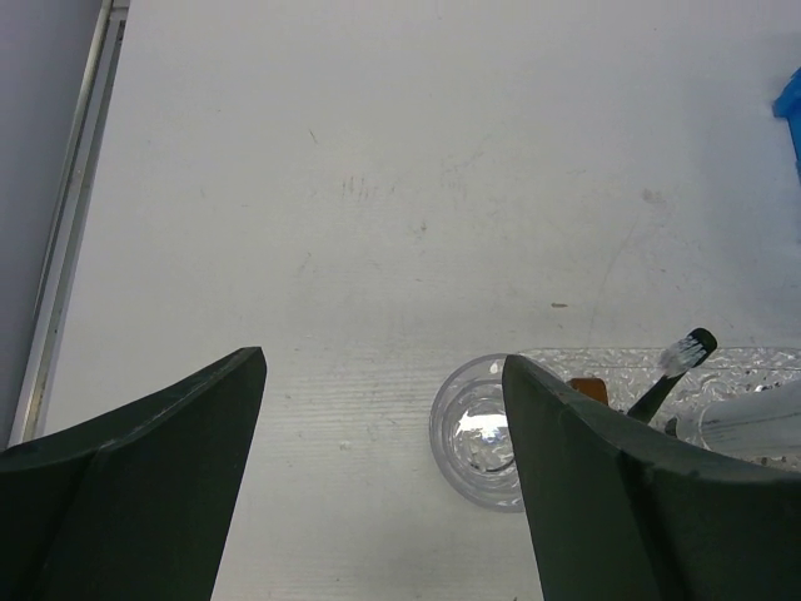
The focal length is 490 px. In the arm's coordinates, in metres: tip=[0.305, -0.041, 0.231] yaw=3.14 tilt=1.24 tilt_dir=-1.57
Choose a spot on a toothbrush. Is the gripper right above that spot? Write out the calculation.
Toothbrush: pixel (693, 349)
Where the gripper would land: (397, 435)
Offset right in the picture ≈ 0.112 m
Offset up in the picture ≈ 0.012 m
Picture right, in the arm's axes = (cos(yaw), sin(yaw)) = (cos(3.14), sin(3.14)) = (-1.000, 0.002)
Picture up, in the arm's axes = (-sin(yaw), cos(yaw)) = (-0.002, -1.000)
Move = offset right × picture right + offset up × picture up = 0.112 × (-1.000, 0.002) + 0.012 × (-0.002, -1.000) = (-0.112, -0.012) m
Goal = tip + move = (0.305, -0.041) + (-0.112, -0.012) = (0.193, -0.053) m
Distance to move = √((-0.112)² + (-0.012)²) = 0.113 m
Lined up (within 0.02 m)? 0.113 ≥ 0.02, so no
